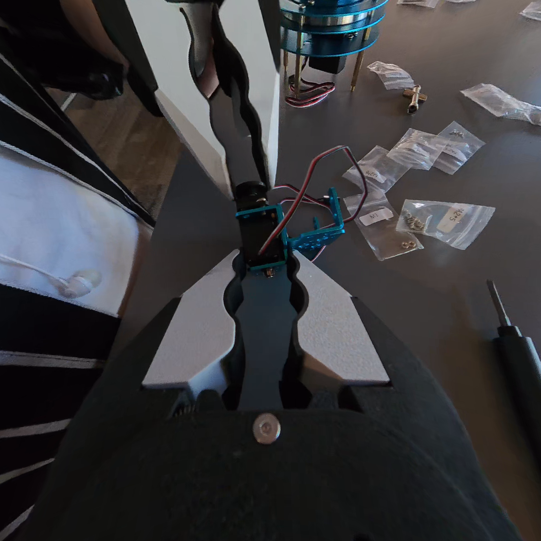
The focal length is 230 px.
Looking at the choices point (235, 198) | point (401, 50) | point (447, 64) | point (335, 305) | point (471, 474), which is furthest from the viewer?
point (401, 50)

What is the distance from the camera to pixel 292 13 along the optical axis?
21.8cm

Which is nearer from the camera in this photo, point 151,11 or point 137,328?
point 151,11

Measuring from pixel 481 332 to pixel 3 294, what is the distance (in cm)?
26.5

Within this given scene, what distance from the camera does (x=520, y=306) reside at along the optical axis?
155mm

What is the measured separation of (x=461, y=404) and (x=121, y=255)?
0.798 ft

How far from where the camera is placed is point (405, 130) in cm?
24.2

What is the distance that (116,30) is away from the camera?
0.106m

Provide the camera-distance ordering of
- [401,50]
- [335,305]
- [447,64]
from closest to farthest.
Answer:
[335,305] → [447,64] → [401,50]

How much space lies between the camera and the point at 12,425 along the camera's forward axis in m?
0.108

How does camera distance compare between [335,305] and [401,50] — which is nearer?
[335,305]

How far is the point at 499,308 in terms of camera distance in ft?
0.480

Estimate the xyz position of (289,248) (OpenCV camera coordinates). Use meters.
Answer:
(0.011, -0.013, 0.136)

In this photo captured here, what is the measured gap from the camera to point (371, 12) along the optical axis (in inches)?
8.51

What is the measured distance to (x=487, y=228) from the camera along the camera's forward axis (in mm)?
184

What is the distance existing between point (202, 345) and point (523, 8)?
2.206 ft

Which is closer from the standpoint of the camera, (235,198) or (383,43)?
(235,198)

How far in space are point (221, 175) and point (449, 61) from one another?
38.3 cm

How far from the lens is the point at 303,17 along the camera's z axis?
8.44 inches

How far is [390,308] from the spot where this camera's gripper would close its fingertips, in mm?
95

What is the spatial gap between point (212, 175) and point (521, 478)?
0.231 m

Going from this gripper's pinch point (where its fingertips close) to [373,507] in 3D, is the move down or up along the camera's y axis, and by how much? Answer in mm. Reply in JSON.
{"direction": "down", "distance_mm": 55}

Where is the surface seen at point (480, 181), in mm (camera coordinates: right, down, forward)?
(192, -81, 207)

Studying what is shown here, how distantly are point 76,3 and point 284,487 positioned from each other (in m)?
0.312

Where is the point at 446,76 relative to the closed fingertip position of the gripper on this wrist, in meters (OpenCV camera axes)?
(0.221, -0.229, 0.131)

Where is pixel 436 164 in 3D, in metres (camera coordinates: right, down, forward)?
(0.160, -0.102, 0.218)

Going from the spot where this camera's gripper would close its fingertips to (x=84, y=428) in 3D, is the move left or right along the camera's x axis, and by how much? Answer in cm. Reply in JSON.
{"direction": "left", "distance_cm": 4.2}
